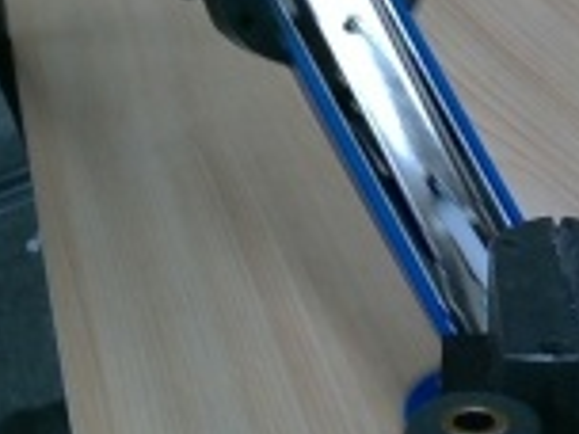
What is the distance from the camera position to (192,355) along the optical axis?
221mm

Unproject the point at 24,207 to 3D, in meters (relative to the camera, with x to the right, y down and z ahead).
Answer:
(-0.383, -0.013, 1.368)

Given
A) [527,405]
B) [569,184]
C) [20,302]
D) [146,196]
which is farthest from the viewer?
[20,302]

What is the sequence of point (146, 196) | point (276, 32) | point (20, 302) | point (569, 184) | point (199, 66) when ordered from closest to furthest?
1. point (276, 32)
2. point (569, 184)
3. point (146, 196)
4. point (199, 66)
5. point (20, 302)

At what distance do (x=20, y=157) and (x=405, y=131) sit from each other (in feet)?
4.517

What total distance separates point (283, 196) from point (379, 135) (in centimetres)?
9.8

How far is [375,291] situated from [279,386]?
0.035m

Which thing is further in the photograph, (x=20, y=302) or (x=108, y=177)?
(x=20, y=302)

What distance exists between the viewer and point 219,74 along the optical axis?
0.311 m

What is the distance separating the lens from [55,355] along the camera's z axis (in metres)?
1.133

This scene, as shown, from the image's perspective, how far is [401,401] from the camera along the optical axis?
19.1cm

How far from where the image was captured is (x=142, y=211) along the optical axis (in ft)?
0.882

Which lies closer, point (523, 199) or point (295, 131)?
point (523, 199)

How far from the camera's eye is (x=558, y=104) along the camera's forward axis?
0.247 metres

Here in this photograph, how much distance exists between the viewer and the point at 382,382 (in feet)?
0.646

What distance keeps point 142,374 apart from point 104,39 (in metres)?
0.172

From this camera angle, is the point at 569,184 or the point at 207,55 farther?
the point at 207,55

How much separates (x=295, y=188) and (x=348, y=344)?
0.063m

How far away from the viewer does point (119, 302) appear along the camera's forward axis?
243 millimetres

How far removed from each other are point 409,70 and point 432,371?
0.241 feet

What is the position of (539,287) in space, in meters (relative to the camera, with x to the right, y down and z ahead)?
(0.027, 0.008, 0.087)

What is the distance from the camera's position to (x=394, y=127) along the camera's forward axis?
15.8 cm

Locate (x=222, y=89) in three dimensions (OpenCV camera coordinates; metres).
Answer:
(-0.021, -0.044, 0.304)
